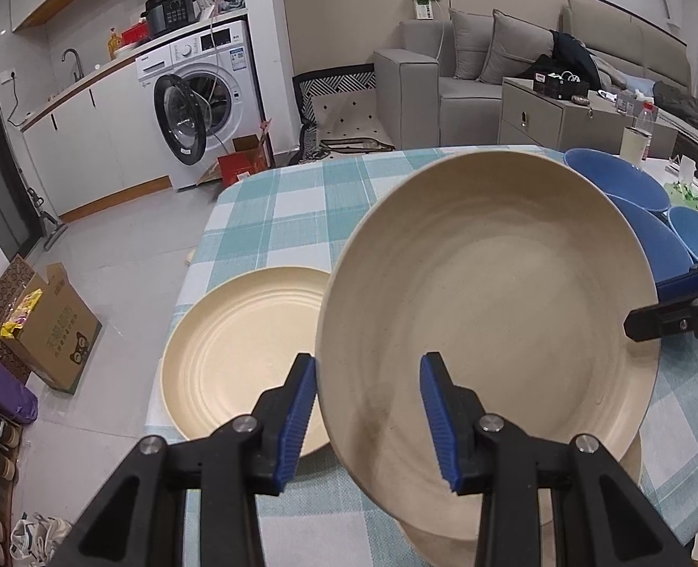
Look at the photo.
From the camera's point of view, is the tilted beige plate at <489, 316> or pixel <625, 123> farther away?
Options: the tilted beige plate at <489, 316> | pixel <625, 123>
pixel <625, 123>
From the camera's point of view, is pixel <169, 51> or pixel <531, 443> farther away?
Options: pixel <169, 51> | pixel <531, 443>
pixel <169, 51>
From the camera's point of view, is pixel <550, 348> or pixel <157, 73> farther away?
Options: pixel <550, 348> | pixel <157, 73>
pixel <157, 73>
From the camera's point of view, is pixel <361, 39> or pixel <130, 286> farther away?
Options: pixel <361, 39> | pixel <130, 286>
pixel <361, 39>
